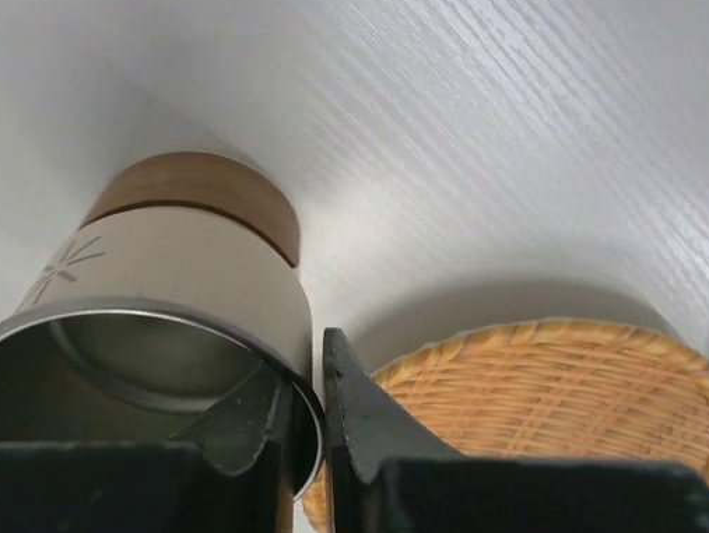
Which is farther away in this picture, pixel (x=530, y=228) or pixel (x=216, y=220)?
Pixel (x=530, y=228)

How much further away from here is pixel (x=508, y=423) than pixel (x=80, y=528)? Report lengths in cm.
19.5 centimeters

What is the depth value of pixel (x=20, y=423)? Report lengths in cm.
12.4 centimeters

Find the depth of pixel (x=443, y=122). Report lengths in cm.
16.5 centimeters

